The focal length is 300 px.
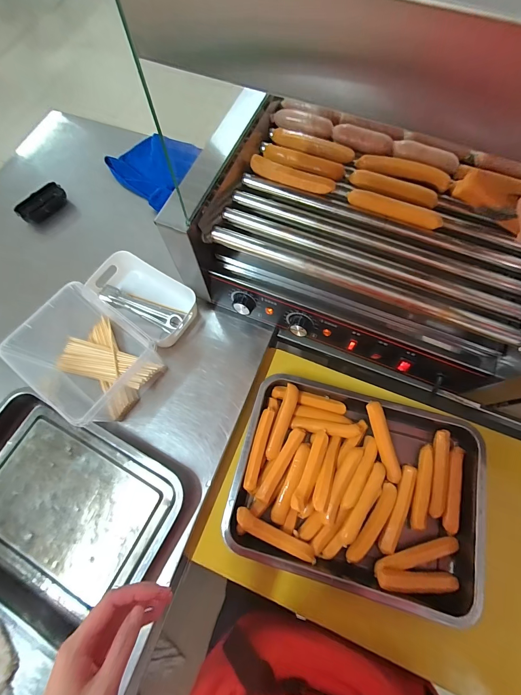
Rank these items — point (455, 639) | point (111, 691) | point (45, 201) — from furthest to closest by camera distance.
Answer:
point (45, 201) > point (455, 639) > point (111, 691)

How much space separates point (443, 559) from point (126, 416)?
23.67 inches

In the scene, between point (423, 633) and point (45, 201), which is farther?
point (45, 201)

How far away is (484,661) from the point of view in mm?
485

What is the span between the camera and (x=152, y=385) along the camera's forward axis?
22.74 inches

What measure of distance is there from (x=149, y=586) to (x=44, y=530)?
1.058ft

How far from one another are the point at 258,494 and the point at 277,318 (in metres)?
0.332

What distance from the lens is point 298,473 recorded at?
51.6 centimetres

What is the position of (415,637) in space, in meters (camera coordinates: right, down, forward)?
(0.261, 0.488, 0.504)

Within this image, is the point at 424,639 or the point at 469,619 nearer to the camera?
the point at 469,619

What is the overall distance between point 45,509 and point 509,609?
0.790 meters

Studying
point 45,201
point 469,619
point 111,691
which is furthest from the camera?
point 45,201

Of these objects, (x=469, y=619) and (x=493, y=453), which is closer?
(x=469, y=619)

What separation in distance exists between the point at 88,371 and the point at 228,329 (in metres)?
0.284

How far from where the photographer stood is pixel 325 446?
0.522m

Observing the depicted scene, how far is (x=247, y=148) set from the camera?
1.651 ft

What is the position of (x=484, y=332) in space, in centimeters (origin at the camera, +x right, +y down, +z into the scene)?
(31.0, -2.0, 41.3)

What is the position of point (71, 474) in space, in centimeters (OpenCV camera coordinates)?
(-32.7, 21.9, 51.7)

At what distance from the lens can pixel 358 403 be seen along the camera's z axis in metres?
0.569

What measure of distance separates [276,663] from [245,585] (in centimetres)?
12.9

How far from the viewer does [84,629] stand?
0.794 feet

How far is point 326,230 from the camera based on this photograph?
1.503 feet

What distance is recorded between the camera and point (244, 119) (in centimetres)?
48.9
